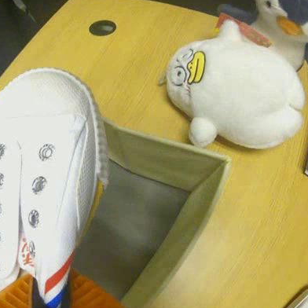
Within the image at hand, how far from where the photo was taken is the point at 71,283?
0.105 m

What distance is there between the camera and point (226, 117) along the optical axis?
0.310m

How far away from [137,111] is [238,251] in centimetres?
27.9

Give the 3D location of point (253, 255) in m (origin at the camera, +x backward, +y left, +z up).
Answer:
(-0.319, -0.154, -0.150)

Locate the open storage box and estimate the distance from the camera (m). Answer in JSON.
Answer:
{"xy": [169, 193], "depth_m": 0.345}

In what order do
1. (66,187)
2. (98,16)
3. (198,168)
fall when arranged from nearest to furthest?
(66,187) < (198,168) < (98,16)

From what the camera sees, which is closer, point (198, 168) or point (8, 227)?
point (8, 227)

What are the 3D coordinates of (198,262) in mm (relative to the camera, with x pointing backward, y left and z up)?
(-317, -71, -159)

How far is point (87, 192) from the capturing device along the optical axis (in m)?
0.109

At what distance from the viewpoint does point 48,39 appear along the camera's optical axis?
19.26 inches

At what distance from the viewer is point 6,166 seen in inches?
4.28

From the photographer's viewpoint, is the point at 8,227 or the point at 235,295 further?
the point at 235,295

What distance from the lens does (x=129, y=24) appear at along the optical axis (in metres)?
0.493

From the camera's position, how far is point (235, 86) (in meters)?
0.291

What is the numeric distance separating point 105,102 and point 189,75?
0.515 ft

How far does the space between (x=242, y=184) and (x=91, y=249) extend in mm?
235

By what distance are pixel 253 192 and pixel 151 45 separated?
1.113 feet

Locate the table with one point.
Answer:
(271, 247)

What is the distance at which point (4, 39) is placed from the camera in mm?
693
